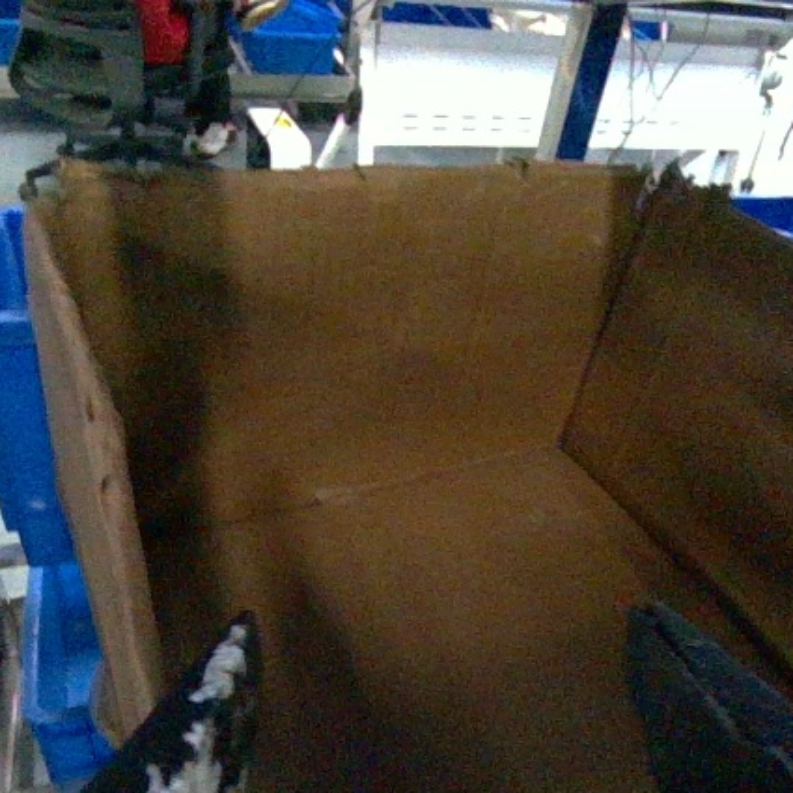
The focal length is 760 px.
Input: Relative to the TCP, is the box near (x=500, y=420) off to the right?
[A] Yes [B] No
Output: A
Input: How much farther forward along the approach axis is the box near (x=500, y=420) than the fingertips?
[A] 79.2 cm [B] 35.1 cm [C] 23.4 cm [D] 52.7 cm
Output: B
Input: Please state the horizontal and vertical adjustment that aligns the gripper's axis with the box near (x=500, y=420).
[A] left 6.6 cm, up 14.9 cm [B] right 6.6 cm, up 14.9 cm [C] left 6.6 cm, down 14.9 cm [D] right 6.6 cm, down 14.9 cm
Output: D
